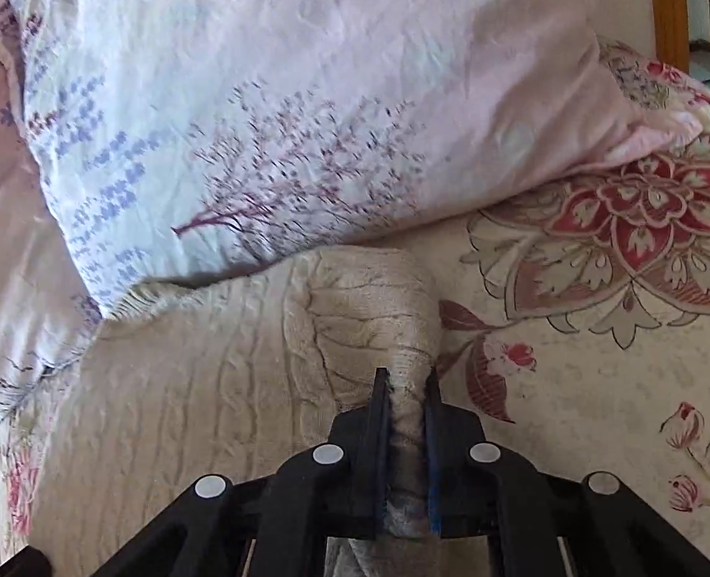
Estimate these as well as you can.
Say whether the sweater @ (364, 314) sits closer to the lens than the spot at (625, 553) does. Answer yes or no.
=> No.
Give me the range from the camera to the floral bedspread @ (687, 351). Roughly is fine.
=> 0.10 m.
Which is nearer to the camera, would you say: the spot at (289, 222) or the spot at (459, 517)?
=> The spot at (459, 517).
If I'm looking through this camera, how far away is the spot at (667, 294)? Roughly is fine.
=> 0.12 m.
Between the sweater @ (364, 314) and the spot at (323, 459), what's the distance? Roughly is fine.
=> 0.06 m.
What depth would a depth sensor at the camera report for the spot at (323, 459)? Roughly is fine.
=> 0.08 m.
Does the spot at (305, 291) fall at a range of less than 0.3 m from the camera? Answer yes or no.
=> Yes.
